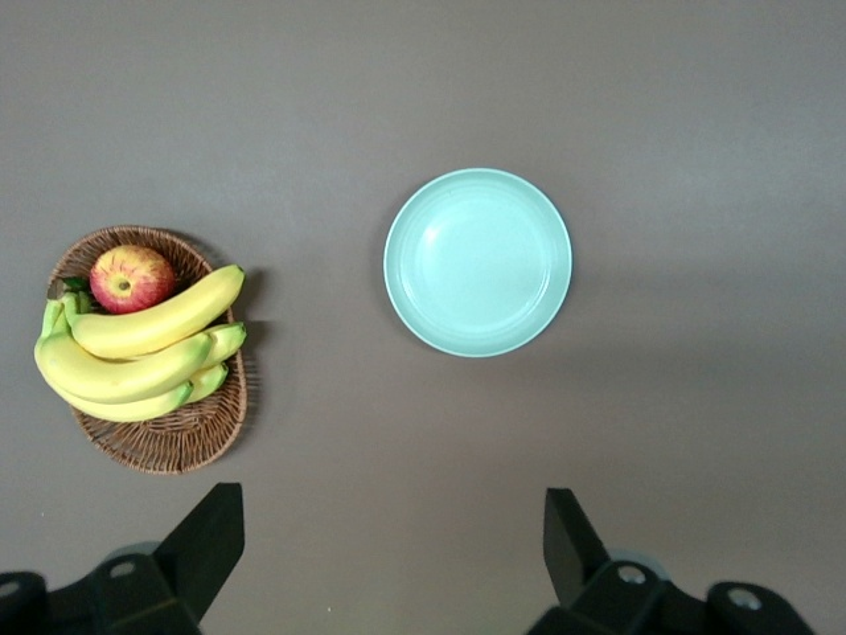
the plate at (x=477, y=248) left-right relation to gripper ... Right
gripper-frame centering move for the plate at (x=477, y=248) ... Right by 6.4 cm / up by 10.9 cm
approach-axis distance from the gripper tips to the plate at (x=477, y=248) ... 40.3 cm
